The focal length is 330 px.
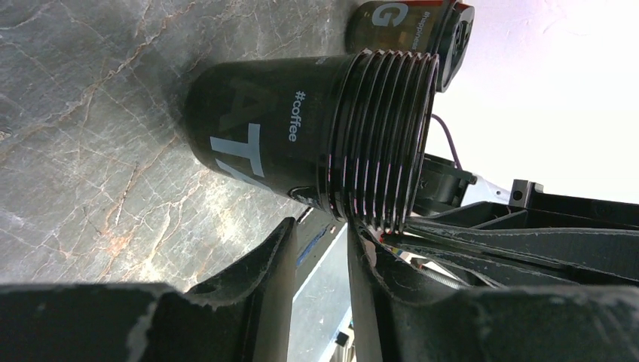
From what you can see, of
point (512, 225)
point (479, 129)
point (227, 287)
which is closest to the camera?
point (227, 287)

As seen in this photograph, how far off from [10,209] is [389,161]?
15.2 centimetres

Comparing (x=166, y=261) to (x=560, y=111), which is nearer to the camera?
(x=166, y=261)

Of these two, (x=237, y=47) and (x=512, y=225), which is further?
(x=237, y=47)

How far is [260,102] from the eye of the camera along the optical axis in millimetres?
150

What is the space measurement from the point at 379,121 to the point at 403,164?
0.76 inches

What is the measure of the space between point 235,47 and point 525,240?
192mm

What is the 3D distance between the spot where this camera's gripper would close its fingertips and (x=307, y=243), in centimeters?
27.2

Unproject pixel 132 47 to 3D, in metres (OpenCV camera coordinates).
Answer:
(-0.089, -0.062, 0.149)

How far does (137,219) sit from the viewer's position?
0.182 meters

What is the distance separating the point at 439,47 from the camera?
0.274m

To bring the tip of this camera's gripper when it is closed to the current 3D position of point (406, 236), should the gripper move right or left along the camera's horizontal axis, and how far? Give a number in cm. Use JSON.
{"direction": "right", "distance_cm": 4.0}

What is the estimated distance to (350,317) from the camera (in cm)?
82.6

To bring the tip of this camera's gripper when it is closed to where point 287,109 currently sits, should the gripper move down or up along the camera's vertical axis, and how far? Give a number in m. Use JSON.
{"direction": "up", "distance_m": 0.050}

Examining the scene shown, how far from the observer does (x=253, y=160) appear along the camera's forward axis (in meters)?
0.158

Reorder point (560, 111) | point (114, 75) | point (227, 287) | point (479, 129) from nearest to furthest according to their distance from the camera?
point (227, 287)
point (114, 75)
point (560, 111)
point (479, 129)

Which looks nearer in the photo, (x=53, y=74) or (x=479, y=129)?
(x=53, y=74)

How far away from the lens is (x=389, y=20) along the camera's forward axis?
0.293m

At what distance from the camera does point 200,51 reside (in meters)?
0.182

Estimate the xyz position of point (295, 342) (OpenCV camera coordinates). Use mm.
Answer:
(-46, 255, 515)

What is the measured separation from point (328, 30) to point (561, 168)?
0.641 m

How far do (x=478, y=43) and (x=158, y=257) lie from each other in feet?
2.147

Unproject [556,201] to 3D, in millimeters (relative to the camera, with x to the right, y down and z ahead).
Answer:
(132, 11, 183)

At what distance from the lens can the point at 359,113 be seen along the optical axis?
0.419 feet

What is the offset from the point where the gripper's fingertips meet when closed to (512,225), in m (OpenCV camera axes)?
(0.102, 0.004, 0.023)

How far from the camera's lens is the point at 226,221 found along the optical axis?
0.837 ft

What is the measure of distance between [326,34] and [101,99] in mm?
204
